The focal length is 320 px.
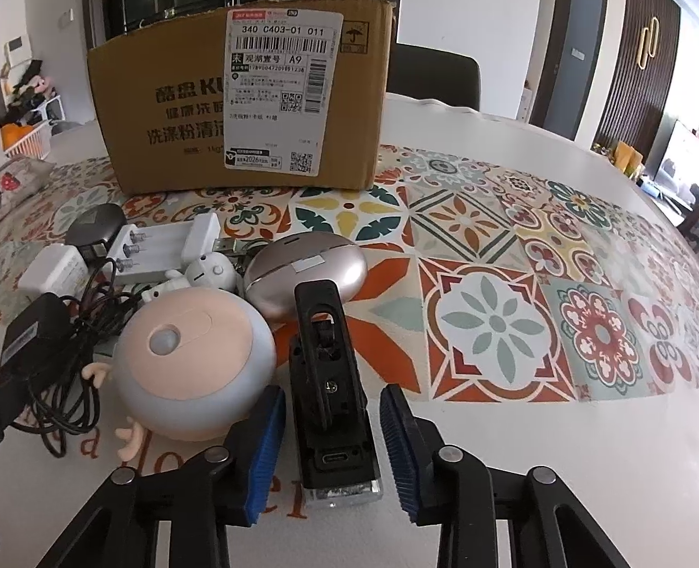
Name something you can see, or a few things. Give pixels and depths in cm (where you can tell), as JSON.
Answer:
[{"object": "metallic egg-shaped case", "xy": [304, 276]}, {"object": "patterned cloth", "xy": [499, 318], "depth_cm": 17.5}, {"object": "open cardboard box", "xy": [244, 104], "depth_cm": 19.8}, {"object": "pink-and-grey round gadget", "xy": [195, 365], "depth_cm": 10.3}]

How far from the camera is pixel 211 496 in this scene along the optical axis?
0.056 meters

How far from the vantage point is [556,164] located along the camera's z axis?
40.3 centimetres

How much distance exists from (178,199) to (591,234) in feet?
1.314

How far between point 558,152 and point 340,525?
0.621 m

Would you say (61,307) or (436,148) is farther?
(436,148)

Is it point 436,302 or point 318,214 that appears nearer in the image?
point 436,302

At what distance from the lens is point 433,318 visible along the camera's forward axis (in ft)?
0.561

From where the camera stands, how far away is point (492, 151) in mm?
382

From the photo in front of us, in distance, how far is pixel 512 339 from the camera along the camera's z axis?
0.541 feet

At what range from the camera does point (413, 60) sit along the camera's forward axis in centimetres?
64.6

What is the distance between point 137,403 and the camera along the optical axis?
0.094 m

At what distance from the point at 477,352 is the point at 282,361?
100mm

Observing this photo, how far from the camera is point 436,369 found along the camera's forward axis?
14.9cm

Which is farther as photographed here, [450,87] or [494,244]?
[450,87]

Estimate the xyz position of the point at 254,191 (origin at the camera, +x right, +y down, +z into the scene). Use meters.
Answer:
(-0.078, -0.078, 0.253)

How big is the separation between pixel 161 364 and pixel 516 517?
0.410 ft

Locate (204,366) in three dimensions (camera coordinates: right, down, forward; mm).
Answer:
(-51, 29, 104)
